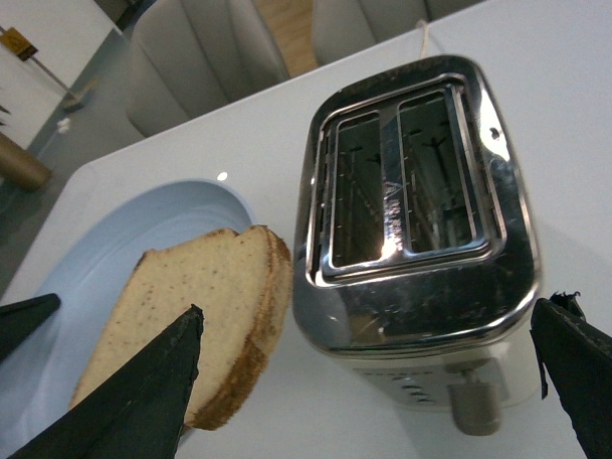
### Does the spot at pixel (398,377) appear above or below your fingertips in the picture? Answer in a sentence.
The spot at pixel (398,377) appears below the fingertips in the picture.

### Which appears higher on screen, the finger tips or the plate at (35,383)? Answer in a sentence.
In the shot, the finger tips appear higher than the plate at (35,383).

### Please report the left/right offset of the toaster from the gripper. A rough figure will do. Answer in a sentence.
The left-right offset of the toaster with respect to the end effector is 0.05 metres to the right.

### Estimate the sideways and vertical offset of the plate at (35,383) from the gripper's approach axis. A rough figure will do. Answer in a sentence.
The sideways and vertical offset from the gripper's axis to the plate at (35,383) is 0.19 metres to the left and 0.15 metres down.

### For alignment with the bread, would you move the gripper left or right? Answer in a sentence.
In the photo, the bread is found to the left of the gripper.

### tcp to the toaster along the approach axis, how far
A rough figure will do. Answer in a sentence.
The gripper's remaining advance to be level with the toaster is 0.12 metres.

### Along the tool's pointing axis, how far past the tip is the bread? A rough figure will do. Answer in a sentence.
The axial distance from the jaws to the bread is 0.07 metres.

